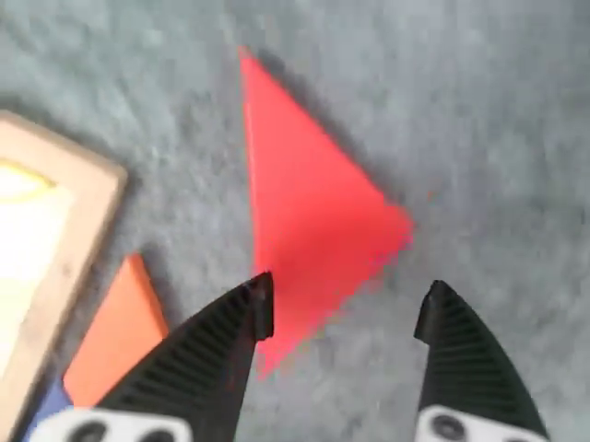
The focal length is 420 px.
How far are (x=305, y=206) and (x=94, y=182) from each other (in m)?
0.060

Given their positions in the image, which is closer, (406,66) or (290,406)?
(406,66)

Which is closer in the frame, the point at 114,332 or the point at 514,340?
the point at 114,332

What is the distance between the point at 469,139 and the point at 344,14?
5.2 cm

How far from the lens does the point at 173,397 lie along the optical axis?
81 millimetres

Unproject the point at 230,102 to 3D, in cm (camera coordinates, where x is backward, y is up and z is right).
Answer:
(-11.7, 3.2, -1.7)

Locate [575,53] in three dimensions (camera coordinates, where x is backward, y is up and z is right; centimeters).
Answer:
(-11.8, 4.6, 8.1)

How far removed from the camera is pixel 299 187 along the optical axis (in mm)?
126

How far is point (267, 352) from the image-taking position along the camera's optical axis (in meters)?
0.145

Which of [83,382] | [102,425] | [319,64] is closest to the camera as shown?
[102,425]

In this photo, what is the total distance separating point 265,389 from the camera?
151 mm

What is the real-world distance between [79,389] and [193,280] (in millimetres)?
51

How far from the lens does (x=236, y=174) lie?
0.408ft

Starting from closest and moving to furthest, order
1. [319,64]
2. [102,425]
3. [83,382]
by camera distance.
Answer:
[102,425] < [319,64] < [83,382]

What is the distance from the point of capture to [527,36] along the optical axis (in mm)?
116

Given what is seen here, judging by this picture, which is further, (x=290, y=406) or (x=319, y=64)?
(x=290, y=406)

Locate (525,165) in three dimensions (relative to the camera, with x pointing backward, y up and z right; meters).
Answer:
(-0.129, 0.016, 0.072)

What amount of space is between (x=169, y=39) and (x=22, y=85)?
0.134ft

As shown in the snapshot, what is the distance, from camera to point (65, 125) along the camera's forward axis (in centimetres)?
11.6

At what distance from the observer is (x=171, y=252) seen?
0.431ft

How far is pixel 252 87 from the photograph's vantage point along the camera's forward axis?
11.5 cm

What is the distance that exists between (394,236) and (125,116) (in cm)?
8.7

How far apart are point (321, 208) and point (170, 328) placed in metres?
0.065
